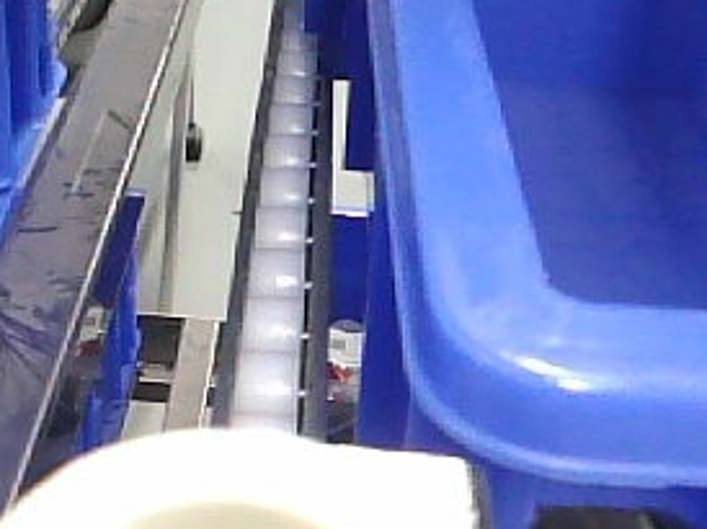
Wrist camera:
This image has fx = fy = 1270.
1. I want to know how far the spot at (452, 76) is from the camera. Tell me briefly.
The distance from the camera to the spot at (452, 76) is 9.2 in.
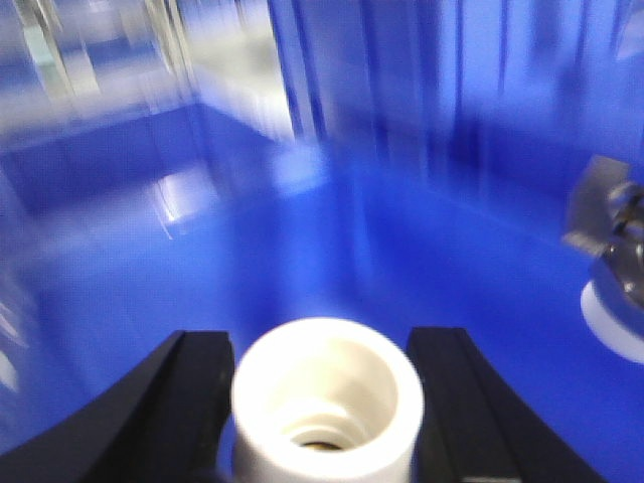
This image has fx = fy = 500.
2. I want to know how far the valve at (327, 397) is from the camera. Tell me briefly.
The distance from the camera to the valve at (327, 397) is 4.0 in.
